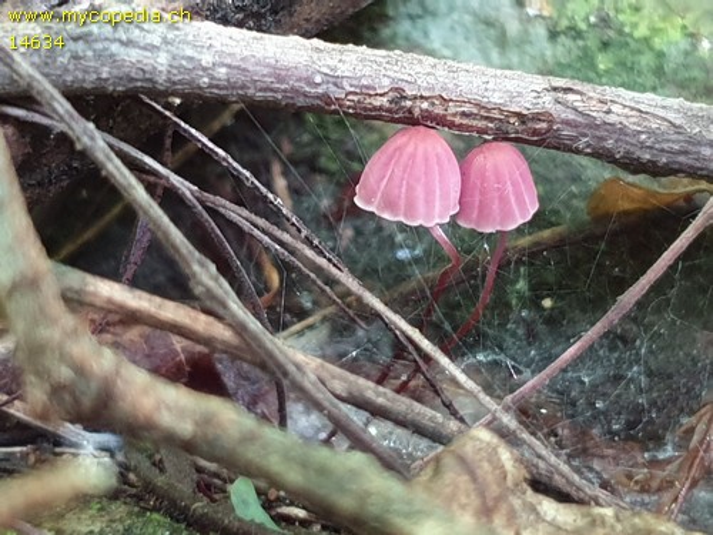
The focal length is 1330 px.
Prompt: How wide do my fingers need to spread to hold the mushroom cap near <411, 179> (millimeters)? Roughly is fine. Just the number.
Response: 17

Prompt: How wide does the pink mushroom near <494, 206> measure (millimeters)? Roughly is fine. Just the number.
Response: 11

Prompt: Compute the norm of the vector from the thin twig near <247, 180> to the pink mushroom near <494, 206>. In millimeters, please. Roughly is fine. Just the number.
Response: 39

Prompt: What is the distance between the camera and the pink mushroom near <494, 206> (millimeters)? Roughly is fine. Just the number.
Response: 207

